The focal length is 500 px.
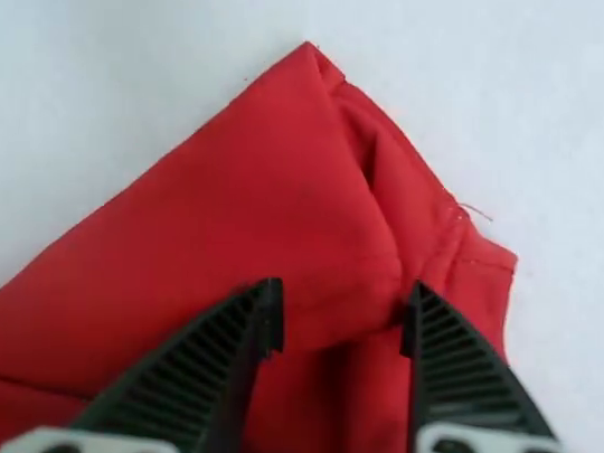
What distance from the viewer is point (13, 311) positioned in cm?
14.8

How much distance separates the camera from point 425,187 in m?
0.141

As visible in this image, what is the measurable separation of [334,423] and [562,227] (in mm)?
84

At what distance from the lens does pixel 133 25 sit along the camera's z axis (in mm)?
165

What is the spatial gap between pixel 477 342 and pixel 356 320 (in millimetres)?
39

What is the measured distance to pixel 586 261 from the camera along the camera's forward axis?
14.0 centimetres

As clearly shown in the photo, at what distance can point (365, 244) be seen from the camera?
0.137 m

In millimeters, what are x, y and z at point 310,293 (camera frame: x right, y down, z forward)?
(2, 19, 139)

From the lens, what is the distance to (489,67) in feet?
0.487

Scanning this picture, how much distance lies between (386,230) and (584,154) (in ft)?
0.202

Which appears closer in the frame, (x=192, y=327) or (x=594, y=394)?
(x=192, y=327)

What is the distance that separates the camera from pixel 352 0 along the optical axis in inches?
6.13

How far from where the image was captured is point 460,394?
0.090m

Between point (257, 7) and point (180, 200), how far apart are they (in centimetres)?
6.6

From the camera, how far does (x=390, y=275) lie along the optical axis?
135mm

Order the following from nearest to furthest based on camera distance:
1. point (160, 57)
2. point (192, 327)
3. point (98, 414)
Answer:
point (98, 414)
point (192, 327)
point (160, 57)

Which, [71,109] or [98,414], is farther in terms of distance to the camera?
[71,109]

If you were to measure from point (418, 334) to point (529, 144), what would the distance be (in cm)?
7.2

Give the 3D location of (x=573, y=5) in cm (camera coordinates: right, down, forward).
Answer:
(8.0, -6.5, 14.7)

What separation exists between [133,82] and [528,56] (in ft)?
0.400

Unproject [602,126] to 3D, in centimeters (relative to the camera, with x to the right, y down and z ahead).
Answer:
(8.6, -2.8, 14.3)

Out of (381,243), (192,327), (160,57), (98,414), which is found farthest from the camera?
(160,57)
